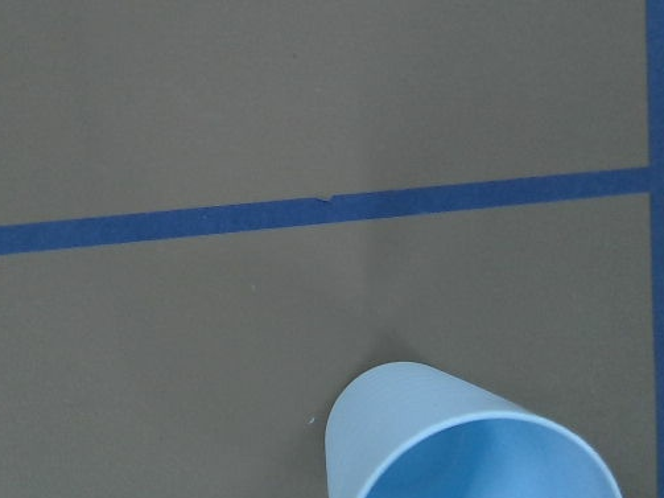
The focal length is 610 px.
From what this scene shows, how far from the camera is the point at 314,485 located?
0.767 feet

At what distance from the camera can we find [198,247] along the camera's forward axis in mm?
218

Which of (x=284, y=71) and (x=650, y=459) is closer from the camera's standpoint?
(x=284, y=71)

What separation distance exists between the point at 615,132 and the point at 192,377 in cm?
18.6

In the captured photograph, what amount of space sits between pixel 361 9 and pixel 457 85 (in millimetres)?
44

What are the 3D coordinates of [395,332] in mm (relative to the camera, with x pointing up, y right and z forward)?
(-32, 24, 233)

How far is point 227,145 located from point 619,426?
19.2 cm

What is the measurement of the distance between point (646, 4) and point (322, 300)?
0.546 ft

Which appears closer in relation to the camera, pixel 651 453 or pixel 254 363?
pixel 254 363

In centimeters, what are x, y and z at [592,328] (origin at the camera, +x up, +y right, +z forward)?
(-3.1, 10.3, 24.8)

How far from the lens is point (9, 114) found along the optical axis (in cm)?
20.3

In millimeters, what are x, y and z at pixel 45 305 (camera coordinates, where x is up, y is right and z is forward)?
(-20, -101, 211)

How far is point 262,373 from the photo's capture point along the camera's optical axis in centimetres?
22.6

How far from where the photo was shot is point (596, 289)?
0.246 metres

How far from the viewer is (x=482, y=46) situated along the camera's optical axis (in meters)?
0.229

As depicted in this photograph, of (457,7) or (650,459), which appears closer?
(457,7)

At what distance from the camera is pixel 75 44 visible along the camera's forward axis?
0.204 m

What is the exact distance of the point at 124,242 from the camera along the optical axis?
0.700 feet

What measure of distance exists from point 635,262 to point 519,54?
9.4cm

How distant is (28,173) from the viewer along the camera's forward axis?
20.6cm

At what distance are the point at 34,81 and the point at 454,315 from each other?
172 millimetres
